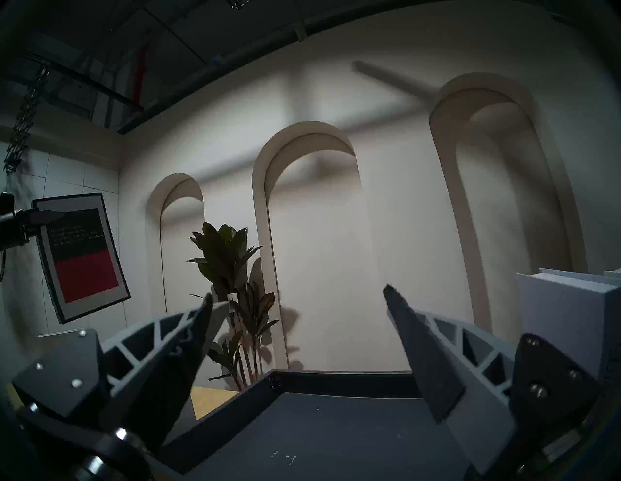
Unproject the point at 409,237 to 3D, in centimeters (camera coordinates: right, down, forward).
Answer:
(60.8, -2.2, 138.4)

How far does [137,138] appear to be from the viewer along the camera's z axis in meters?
2.359

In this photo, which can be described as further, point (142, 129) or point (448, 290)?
point (142, 129)

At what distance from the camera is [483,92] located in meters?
1.429

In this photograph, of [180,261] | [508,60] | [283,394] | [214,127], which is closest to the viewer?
[283,394]

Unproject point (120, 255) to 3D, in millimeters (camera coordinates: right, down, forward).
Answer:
(-1968, 144, 2277)

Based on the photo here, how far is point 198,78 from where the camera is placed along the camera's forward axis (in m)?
2.062

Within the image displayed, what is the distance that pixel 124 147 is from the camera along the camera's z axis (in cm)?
242.5

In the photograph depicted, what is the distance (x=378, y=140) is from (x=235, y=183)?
3.639 feet

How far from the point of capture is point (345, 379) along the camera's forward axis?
0.476 metres

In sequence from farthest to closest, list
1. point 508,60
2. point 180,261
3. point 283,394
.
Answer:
1. point 180,261
2. point 508,60
3. point 283,394

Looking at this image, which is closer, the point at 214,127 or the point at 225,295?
the point at 225,295

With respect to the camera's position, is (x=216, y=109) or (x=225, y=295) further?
(x=216, y=109)

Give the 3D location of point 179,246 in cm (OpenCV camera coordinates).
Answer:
(-125.7, 4.6, 225.2)

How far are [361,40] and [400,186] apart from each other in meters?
1.212

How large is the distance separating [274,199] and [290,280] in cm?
67.4

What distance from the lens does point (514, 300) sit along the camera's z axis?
4.252ft

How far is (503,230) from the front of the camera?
1.354m

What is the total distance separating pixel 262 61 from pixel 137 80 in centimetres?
273.3

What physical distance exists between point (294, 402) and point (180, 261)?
212.3 cm

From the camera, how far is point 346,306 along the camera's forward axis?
1.668m

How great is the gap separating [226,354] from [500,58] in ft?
9.052

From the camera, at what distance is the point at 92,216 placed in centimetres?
47.9
